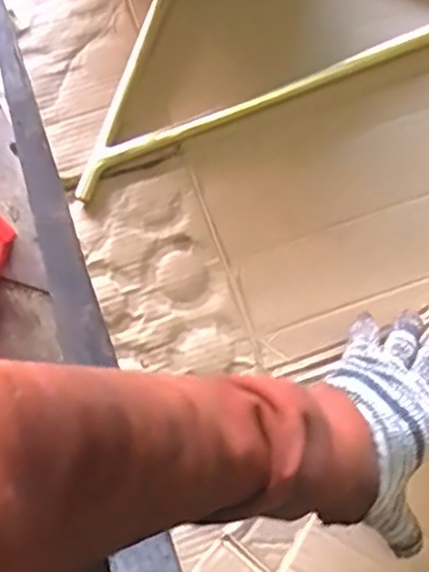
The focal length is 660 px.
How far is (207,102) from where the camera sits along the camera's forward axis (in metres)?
0.627

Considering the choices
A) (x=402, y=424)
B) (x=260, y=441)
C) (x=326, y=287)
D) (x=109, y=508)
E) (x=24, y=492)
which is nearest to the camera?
(x=24, y=492)

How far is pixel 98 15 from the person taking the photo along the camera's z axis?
2.106 feet

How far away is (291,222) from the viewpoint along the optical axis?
58.5 centimetres

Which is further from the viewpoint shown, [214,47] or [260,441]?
[214,47]

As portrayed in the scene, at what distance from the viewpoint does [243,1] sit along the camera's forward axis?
624 millimetres

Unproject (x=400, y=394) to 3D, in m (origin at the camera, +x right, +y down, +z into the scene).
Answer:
(0.133, 0.078, 0.468)

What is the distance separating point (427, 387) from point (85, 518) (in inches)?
11.68

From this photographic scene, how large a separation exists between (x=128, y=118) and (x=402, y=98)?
0.253 m

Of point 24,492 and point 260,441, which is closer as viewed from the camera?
point 24,492

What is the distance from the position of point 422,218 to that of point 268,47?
217 millimetres

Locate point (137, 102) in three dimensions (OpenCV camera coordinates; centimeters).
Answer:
(-7.1, -17.1, 61.9)

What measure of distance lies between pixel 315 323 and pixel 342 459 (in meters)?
0.192

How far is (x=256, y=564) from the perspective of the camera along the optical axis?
0.527m

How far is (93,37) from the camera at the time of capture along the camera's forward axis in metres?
0.639

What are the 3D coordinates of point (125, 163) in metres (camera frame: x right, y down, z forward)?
(-0.081, -0.112, 0.605)

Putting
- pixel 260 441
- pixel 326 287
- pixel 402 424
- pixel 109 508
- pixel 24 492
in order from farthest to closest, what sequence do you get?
pixel 326 287
pixel 402 424
pixel 260 441
pixel 109 508
pixel 24 492

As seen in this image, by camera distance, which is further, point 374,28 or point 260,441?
point 374,28

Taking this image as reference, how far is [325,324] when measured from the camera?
57.6 cm

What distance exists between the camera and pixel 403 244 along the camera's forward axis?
1.915 feet

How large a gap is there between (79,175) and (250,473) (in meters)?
0.351

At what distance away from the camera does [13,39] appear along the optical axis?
2.090 ft

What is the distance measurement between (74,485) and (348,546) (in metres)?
0.319
